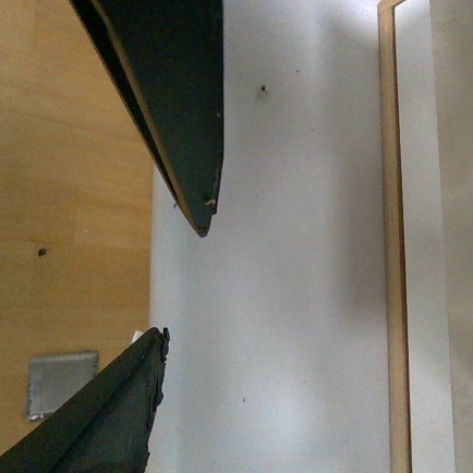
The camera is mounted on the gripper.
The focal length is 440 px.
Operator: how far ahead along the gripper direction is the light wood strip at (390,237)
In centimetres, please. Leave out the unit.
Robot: 18.9
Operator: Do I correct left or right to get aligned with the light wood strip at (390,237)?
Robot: right
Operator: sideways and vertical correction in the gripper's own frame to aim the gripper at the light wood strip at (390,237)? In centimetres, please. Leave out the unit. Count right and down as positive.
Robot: [6.2, 8.6]
